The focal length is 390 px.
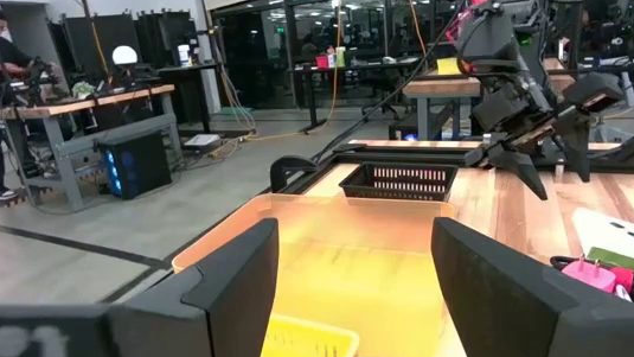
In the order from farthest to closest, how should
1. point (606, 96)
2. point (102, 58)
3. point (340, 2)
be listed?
point (340, 2)
point (102, 58)
point (606, 96)

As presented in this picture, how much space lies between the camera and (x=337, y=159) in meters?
0.835

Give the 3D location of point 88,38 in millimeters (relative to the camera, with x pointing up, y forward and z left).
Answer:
(1167, 3180, 1905)

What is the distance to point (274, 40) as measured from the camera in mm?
5063

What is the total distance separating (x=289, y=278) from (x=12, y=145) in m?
3.320

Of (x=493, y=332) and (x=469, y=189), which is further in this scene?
(x=469, y=189)

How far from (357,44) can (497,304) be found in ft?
16.120

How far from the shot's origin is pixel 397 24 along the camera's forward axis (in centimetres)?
443.9

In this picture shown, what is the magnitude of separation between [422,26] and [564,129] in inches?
171.32

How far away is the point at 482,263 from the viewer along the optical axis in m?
0.079

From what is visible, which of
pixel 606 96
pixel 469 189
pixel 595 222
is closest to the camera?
pixel 606 96

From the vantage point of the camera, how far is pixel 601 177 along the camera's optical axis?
61.4 cm

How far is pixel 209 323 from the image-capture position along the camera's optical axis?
0.061 metres

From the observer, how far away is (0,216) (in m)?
3.027

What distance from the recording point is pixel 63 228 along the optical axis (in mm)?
2664

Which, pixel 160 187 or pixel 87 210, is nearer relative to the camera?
pixel 87 210

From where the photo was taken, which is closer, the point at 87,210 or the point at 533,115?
the point at 533,115

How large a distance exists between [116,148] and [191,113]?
183.6cm

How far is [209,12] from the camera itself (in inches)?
201.36

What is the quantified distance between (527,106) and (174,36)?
3834 millimetres

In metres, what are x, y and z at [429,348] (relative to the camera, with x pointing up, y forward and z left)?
(-0.141, 0.322, -0.094)

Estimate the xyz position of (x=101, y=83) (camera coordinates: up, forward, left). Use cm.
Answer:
(78.9, 318.1, 178.9)

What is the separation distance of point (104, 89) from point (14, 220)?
1.189 m
